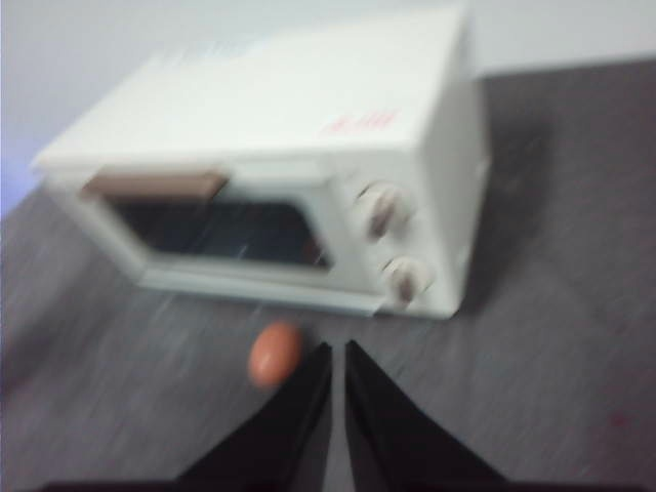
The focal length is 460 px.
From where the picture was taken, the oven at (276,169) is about 31.7 cm away.
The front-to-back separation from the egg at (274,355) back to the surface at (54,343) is 14.5 cm.
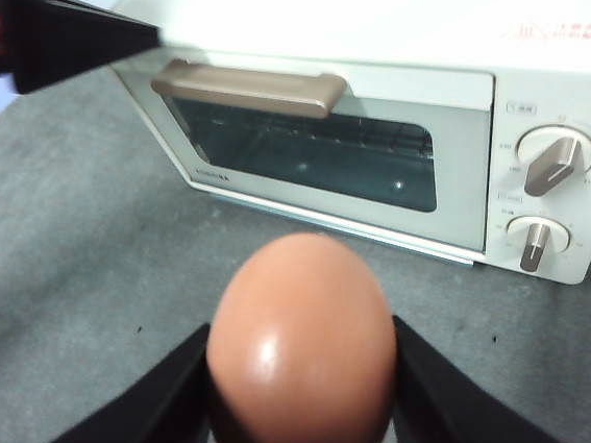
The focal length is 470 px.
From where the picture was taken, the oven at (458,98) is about 24.4 cm away.
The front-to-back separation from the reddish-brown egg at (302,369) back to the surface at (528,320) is 26.0 cm.
